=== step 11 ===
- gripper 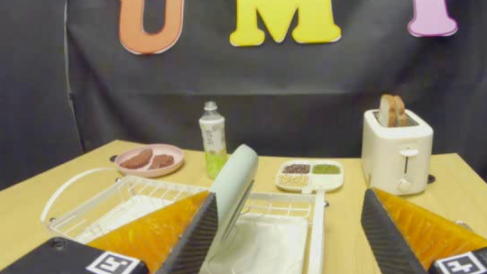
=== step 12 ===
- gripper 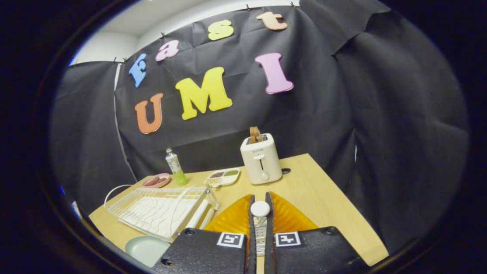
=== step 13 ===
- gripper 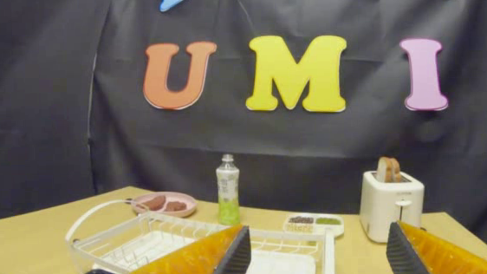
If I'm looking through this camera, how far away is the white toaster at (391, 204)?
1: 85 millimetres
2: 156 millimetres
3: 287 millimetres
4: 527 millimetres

4: 527 millimetres

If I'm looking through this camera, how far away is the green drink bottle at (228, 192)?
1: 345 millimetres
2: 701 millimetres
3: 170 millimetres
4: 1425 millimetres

2: 701 millimetres

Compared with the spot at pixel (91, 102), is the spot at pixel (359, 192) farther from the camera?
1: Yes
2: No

2: No

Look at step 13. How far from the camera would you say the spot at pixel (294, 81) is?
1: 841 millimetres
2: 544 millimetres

1: 841 millimetres

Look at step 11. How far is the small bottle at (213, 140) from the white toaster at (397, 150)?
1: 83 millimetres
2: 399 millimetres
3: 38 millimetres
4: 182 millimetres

2: 399 millimetres

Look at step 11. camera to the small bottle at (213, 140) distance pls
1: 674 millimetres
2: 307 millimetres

1: 674 millimetres

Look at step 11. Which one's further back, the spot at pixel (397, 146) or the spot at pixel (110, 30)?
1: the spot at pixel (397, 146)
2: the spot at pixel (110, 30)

2: the spot at pixel (110, 30)

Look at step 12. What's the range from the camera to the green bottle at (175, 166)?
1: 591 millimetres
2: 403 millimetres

1: 591 millimetres

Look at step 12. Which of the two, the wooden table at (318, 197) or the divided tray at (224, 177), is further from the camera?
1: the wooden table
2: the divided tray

2: the divided tray

